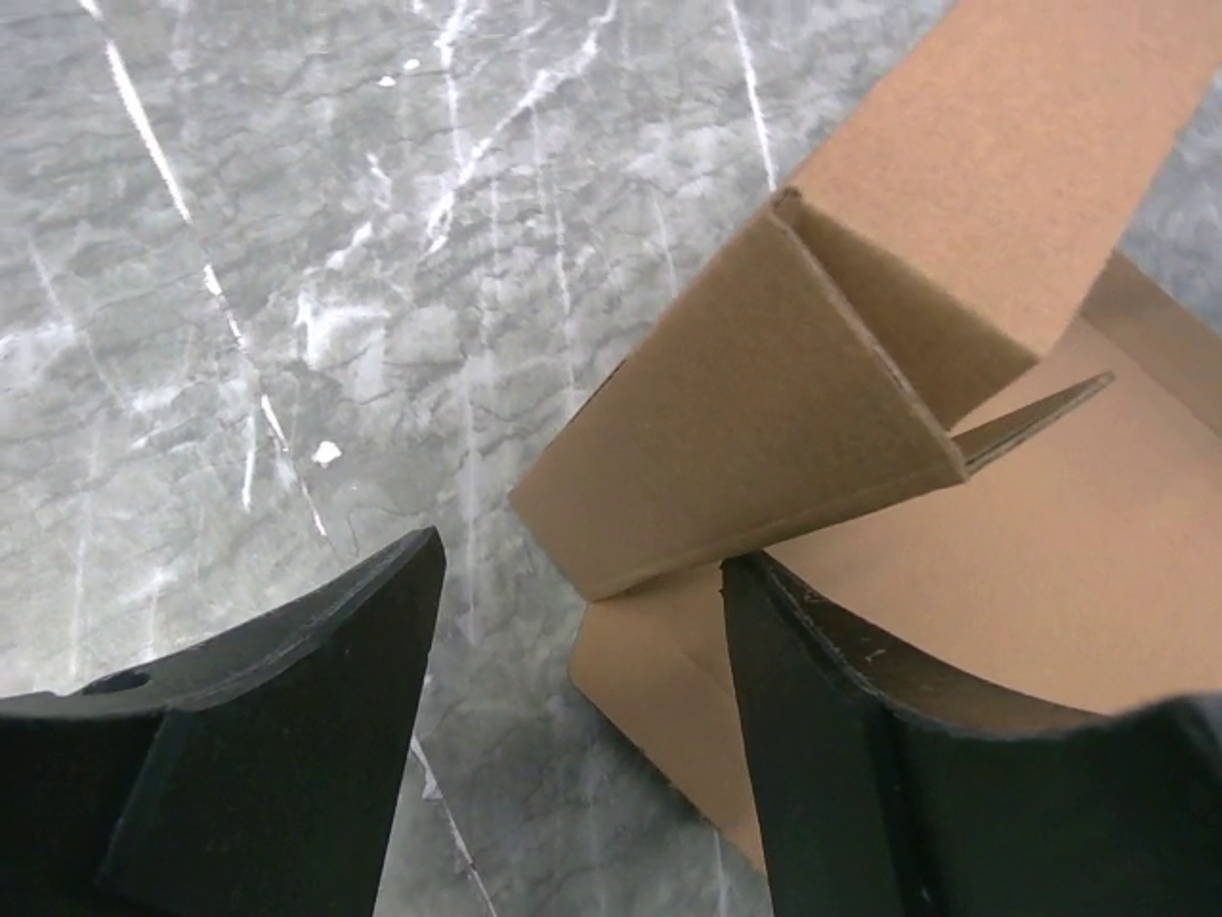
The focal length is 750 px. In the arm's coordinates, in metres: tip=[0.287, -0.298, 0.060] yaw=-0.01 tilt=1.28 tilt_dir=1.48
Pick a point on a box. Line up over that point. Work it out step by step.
Box: at (927, 300)
Where the gripper would land: (540, 597)
Offset right in the picture ≈ 0.020 m
Offset up in the picture ≈ 0.008 m
Picture right, in the arm's axes = (cos(yaw), sin(yaw)) = (cos(-0.01), sin(-0.01)) = (1.000, -0.010)
Picture up, in the arm's axes = (-sin(yaw), cos(yaw)) = (0.010, 1.000)
Move = offset right · picture right + offset up · picture up = 0.020 · (1.000, -0.010) + 0.008 · (0.010, 1.000) = (0.020, 0.008) m
Target = tip + move = (0.287, -0.298) + (0.020, 0.008) = (0.307, -0.290) m
Length of the move = √(0.020² + 0.008²) = 0.022 m
Lined up before moving (within 0.02 m)? 0.022 ≥ 0.02, so no
